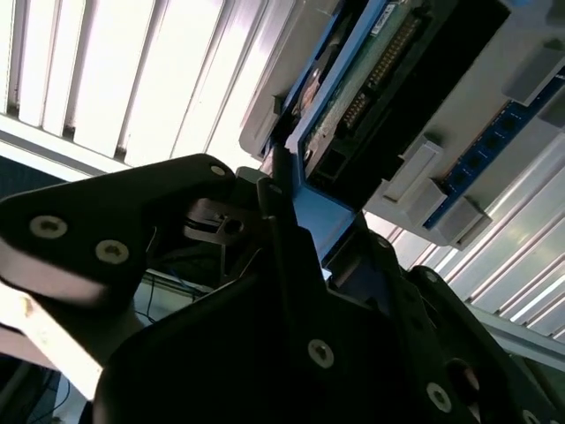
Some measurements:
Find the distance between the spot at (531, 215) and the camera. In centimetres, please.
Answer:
29.8 centimetres
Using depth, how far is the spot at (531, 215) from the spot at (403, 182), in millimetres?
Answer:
129 millimetres
